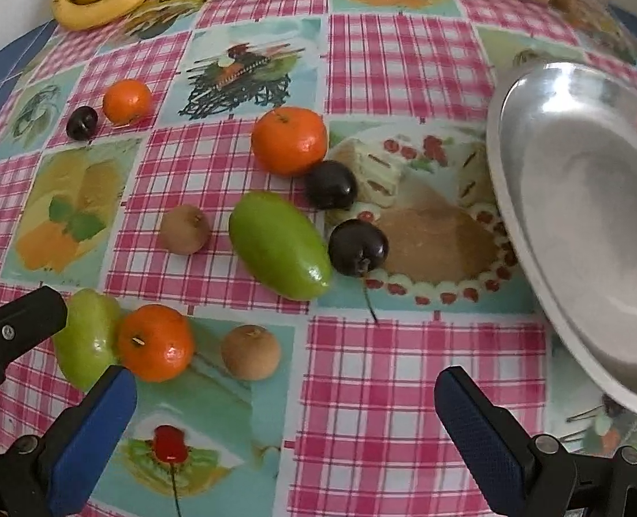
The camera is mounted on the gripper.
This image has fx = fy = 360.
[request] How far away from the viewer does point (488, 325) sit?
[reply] Approximately 15.8 centimeters.
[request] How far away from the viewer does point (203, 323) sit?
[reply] Approximately 17.0 centimeters.
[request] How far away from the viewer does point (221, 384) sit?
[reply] Approximately 15.8 centimeters.
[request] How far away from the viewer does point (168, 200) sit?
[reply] Approximately 20.0 centimeters.
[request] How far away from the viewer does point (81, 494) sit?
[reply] Approximately 5.6 centimeters.
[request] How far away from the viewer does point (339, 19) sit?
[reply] Approximately 24.8 centimeters.
